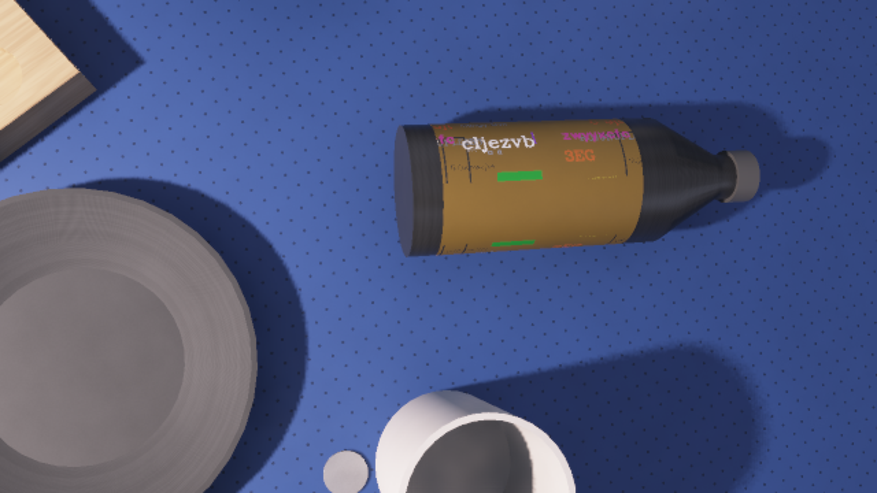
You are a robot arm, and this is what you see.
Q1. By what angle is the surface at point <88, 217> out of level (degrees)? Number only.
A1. 33

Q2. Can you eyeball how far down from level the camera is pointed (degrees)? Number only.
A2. 78

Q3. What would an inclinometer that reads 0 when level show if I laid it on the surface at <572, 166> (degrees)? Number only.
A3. 5

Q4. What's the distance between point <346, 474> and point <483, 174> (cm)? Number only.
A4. 18.0

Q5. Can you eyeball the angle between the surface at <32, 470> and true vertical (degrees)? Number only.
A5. 66

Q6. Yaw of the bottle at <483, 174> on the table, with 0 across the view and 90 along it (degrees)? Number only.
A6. 5

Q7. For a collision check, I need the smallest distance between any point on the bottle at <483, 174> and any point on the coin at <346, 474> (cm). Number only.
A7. 11.2

